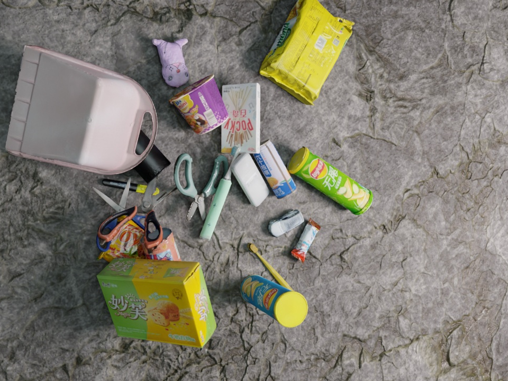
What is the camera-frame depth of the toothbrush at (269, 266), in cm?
115.7
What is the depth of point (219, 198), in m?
1.08
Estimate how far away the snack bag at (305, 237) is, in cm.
117.6
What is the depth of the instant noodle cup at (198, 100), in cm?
106.0
